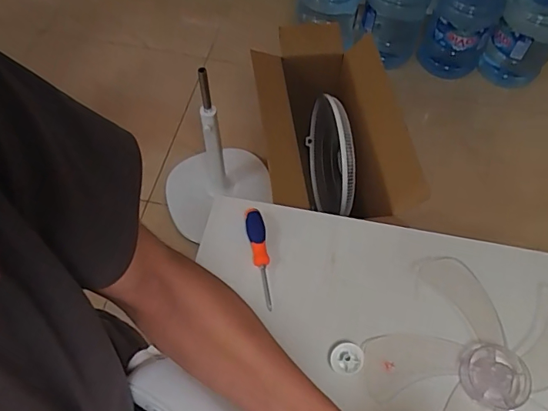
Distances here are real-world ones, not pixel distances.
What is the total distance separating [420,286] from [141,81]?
5.362 feet

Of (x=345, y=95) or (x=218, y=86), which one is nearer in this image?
(x=345, y=95)

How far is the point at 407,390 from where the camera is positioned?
0.693 m

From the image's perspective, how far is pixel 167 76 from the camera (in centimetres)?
201.6

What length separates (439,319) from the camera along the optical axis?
761 mm

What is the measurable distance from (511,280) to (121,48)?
5.965ft

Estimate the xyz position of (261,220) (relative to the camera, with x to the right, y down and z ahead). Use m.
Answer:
(-0.022, 0.026, 0.820)

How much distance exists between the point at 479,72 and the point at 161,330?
209.2 cm

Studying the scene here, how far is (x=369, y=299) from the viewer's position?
2.577 ft

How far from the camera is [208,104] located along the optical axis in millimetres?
1337

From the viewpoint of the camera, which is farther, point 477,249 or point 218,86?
point 218,86

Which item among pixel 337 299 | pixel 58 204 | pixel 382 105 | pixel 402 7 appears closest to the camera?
pixel 58 204

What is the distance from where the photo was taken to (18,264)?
282 millimetres

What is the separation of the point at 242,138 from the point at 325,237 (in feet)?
4.721

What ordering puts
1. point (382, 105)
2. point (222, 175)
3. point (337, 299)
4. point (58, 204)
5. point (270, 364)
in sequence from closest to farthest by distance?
point (58, 204), point (270, 364), point (337, 299), point (382, 105), point (222, 175)

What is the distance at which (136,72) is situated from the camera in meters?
2.035

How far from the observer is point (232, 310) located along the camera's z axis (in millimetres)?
425

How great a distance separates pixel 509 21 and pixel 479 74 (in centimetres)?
30.8

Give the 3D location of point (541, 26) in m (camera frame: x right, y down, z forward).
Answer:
(1.018, -0.681, 1.793)

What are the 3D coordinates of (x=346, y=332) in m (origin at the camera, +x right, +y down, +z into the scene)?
(0.115, 0.202, 0.745)

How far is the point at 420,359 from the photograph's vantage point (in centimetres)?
72.2

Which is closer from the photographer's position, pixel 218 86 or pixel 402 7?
pixel 402 7

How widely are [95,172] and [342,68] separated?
117.7 cm
